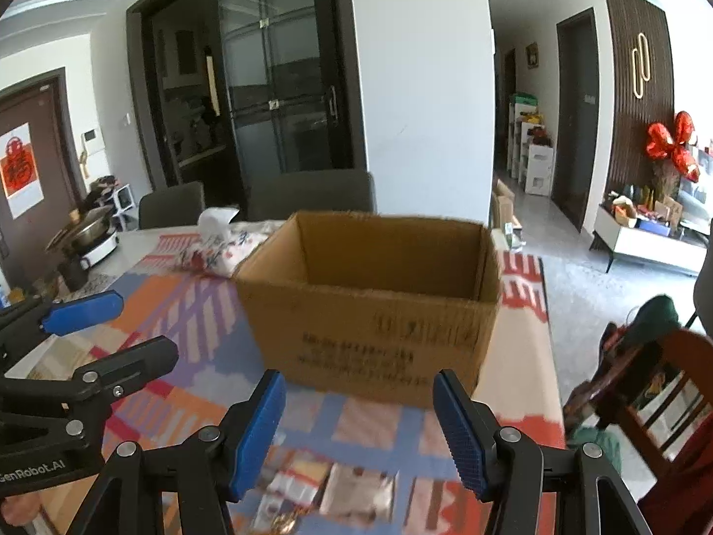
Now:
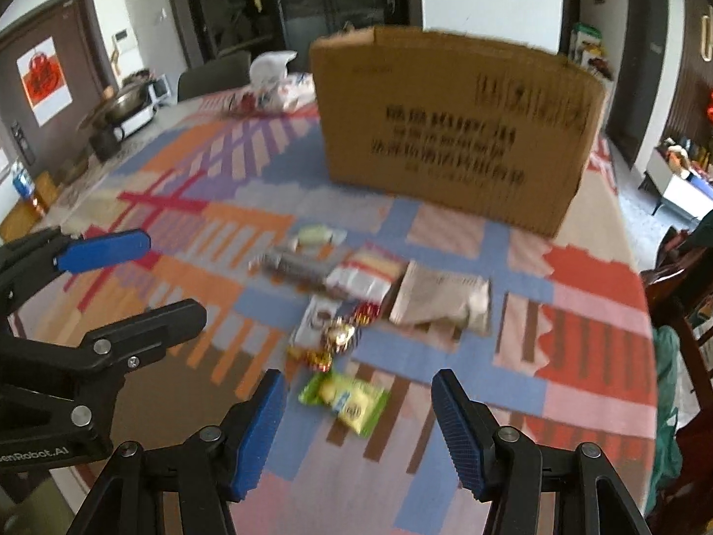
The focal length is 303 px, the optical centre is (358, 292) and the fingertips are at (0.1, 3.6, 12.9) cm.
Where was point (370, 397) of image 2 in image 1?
out of view
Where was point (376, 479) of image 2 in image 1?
out of view
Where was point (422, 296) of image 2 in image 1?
[341, 496]
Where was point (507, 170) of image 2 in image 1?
[411, 378]
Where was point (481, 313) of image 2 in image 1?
[384, 508]
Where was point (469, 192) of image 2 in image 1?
[384, 390]
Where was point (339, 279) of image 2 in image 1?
[279, 485]
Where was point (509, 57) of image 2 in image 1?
[399, 298]
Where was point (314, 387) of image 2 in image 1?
out of view
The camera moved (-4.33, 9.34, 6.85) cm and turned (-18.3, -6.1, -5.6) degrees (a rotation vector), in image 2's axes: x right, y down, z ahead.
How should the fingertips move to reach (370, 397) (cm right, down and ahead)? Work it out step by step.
Match in image 1: out of view, so can't triangulate
Estimated depth ≈ 16.7 cm
Right of the camera ≈ 0.7 cm
Down from the camera ≈ 6.0 cm
From the fingertips = (right, down, depth) − fingertips = (0.7, 6.0, 16.7) − (0.1, 3.6, 12.9) = (0.6, 2.4, 3.8) cm
If I closed now, would that point be between the fingertips? no
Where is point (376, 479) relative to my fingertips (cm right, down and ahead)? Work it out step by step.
Match in image 1: out of view, so can't triangulate
Estimated depth ≈ 14.4 cm
Right of the camera ≈ 1.0 cm
Down from the camera ≈ 10.3 cm
From the fingertips = (right, down, depth) − fingertips = (1.0, 10.3, 14.4) − (0.1, 3.6, 12.9) = (0.9, 6.7, 1.5) cm
If I closed now, would that point be between the fingertips? no
